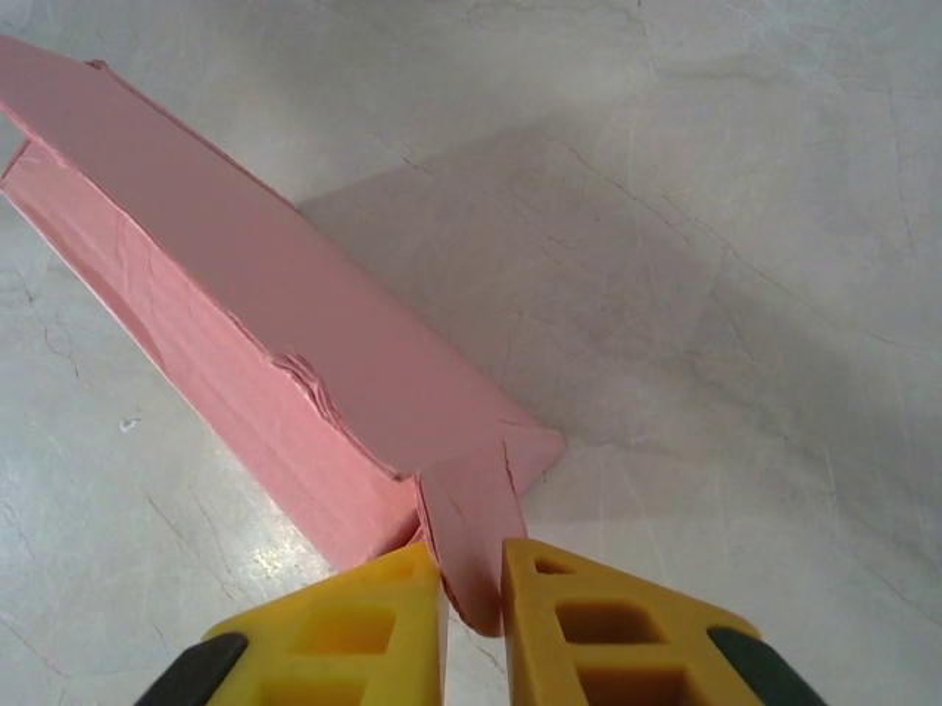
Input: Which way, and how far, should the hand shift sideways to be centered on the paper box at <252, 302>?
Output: 40 mm left
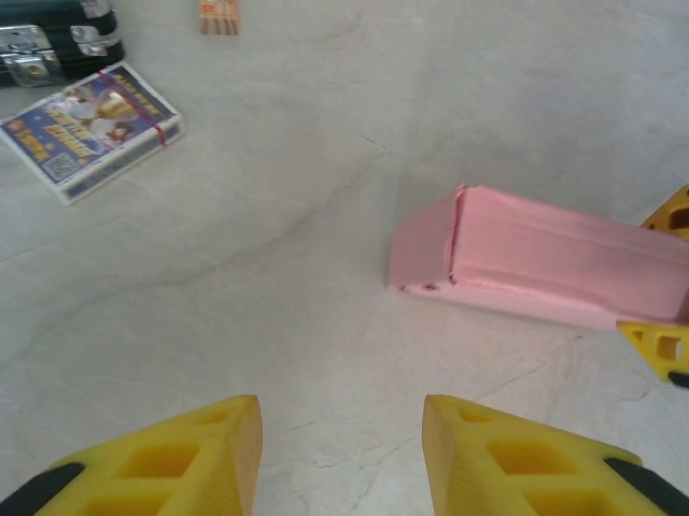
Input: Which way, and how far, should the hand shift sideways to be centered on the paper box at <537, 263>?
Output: 81 mm right
